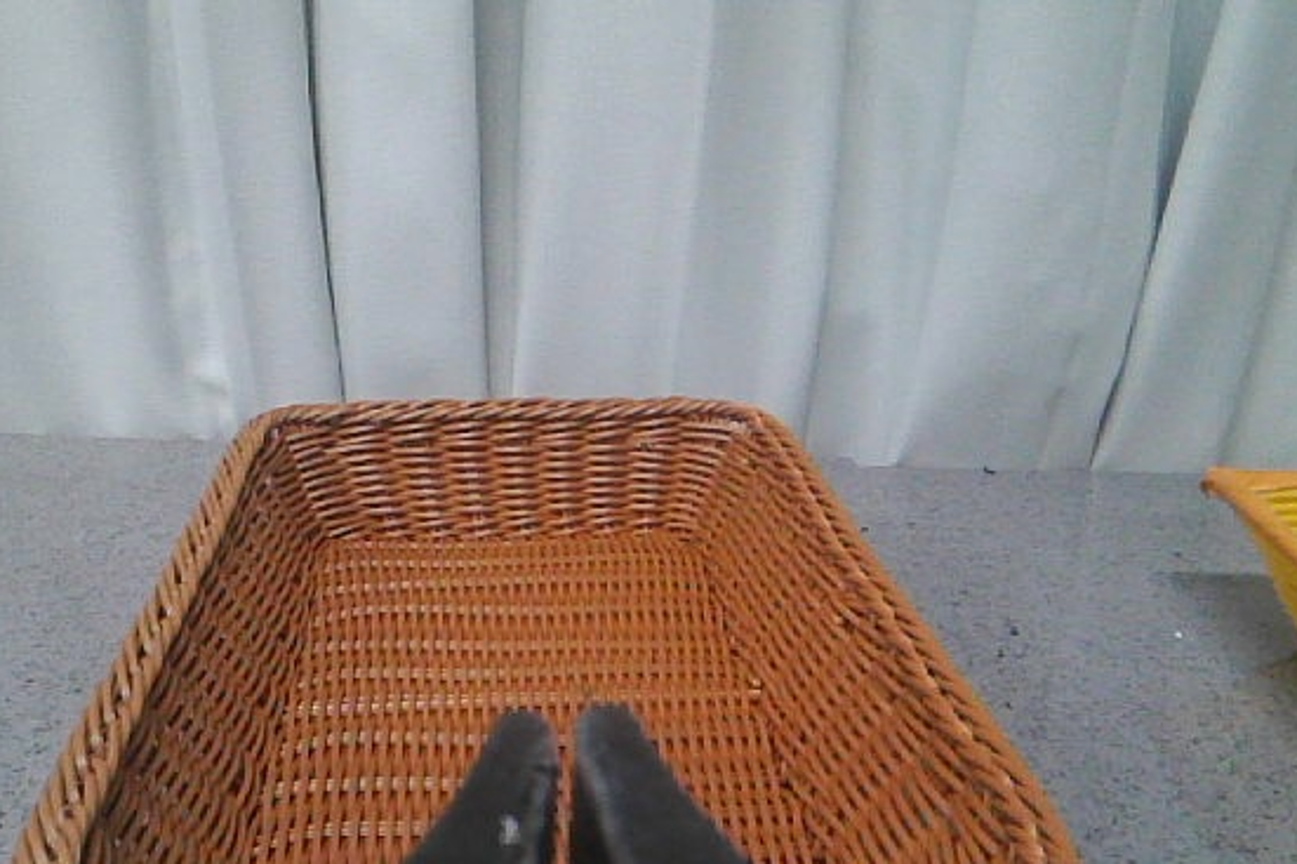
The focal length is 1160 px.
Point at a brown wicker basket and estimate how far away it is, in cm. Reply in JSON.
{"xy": [394, 575], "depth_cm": 49.4}
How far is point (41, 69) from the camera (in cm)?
58.0
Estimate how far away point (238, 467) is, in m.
0.463
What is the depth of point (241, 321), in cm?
62.7
